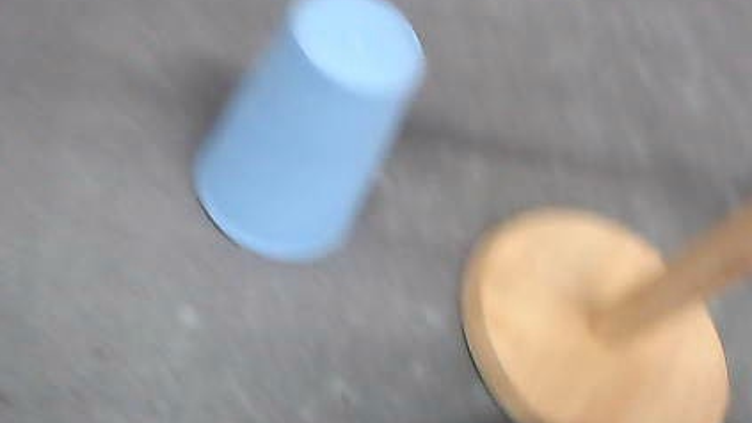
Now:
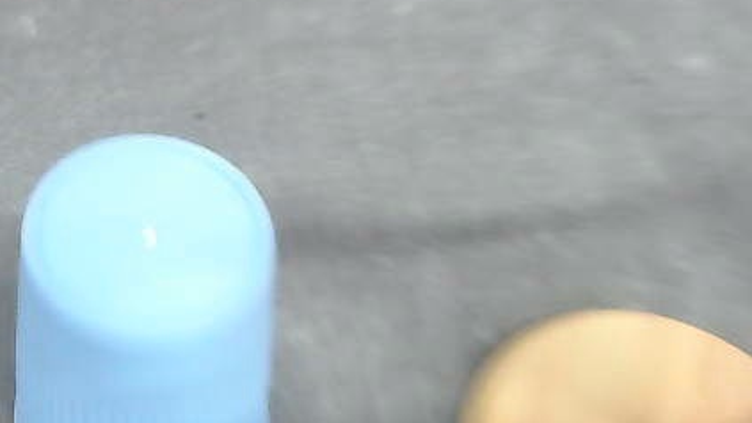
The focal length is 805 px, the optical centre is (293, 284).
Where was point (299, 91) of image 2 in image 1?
hidden
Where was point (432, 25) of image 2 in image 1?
[510, 20]
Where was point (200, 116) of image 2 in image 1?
hidden
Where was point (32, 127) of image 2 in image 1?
[232, 6]
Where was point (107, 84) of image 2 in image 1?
out of view
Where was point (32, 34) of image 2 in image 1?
out of view
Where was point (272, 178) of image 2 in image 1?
hidden
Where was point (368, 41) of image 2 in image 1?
[464, 18]
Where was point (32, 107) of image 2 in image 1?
out of view
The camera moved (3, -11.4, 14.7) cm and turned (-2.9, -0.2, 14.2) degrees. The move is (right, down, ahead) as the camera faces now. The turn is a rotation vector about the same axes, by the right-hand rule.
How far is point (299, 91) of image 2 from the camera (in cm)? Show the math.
Match in image 1: hidden, so can't triangulate
Estimated depth ≈ 37.5 cm
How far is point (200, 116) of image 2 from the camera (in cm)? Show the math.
Match in image 1: hidden, so can't triangulate
Estimated depth ≈ 35.7 cm
